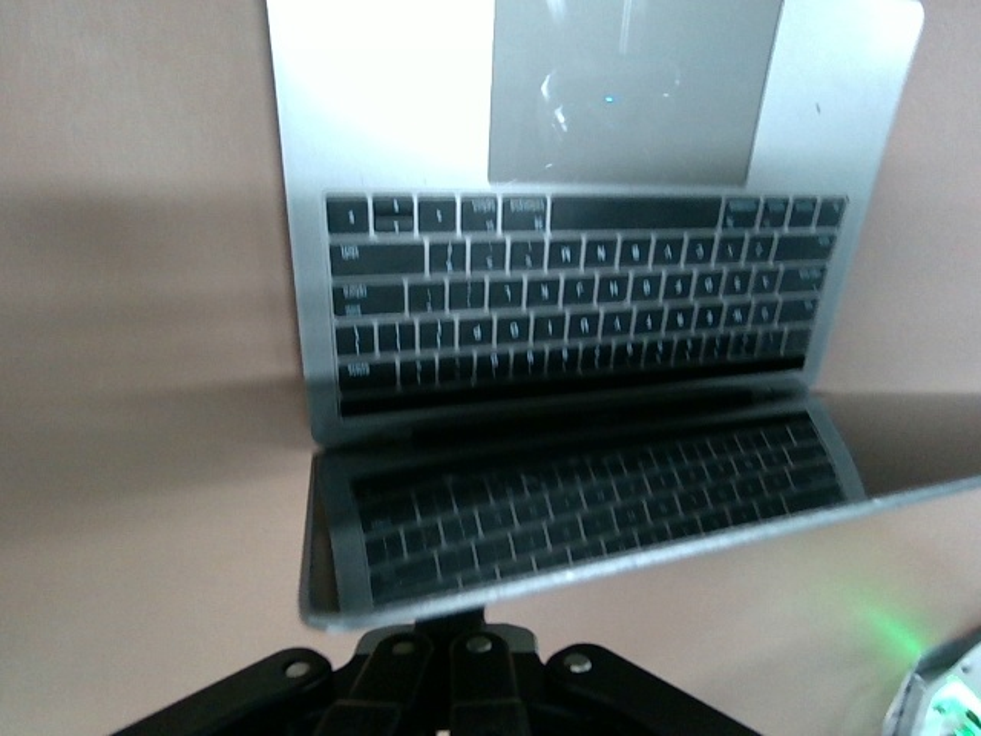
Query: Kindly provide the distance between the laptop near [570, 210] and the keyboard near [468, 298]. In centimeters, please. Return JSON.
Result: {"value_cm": 6.3}
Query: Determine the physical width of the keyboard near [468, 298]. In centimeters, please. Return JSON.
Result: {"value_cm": 9.9}
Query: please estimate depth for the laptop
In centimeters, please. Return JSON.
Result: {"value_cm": 27.8}
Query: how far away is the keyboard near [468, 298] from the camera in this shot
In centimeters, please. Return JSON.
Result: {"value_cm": 28.1}
